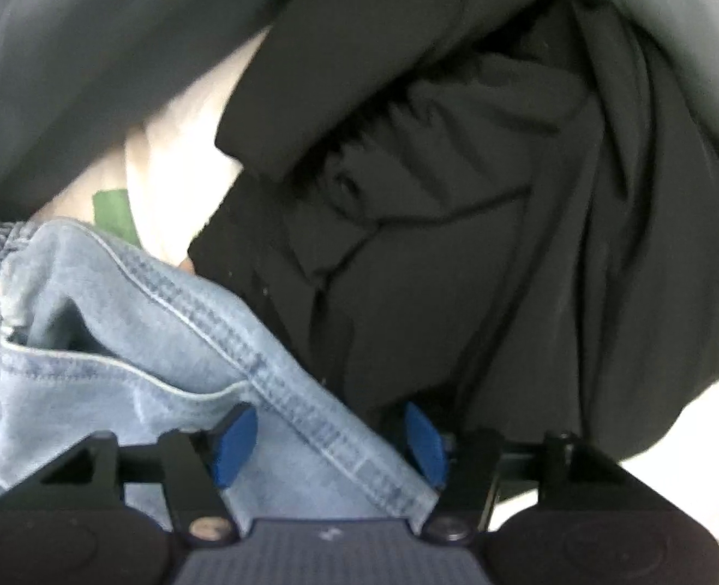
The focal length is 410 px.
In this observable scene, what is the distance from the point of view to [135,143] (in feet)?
0.457

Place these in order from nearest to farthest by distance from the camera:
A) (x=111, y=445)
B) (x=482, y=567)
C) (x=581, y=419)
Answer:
(x=482, y=567), (x=111, y=445), (x=581, y=419)

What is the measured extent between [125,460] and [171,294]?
67mm

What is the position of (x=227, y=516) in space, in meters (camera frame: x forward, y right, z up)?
(0.058, -0.022, -0.039)

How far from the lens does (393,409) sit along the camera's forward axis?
138 mm

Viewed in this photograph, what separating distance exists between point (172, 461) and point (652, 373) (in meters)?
0.158

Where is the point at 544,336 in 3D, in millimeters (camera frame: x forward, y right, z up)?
(126, 64, -15)

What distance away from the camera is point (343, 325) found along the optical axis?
138 mm

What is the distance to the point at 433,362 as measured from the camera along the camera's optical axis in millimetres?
136

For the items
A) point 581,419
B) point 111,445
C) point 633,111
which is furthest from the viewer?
point 581,419

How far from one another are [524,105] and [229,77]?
0.110 m

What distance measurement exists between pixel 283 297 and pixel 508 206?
8.3 centimetres

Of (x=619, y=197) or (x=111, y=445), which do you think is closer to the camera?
(x=111, y=445)

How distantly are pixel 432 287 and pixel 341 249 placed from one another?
0.109 ft

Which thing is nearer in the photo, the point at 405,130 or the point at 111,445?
the point at 111,445

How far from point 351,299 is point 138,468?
0.087 m

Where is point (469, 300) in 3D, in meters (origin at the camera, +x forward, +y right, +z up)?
(0.131, 0.038, -0.002)

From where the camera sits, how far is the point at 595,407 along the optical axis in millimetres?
127

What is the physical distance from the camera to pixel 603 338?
12.3 centimetres

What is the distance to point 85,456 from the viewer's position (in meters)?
0.071

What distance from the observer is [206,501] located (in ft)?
0.204

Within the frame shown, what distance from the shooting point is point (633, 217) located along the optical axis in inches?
4.46

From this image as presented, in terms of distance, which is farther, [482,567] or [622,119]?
[622,119]
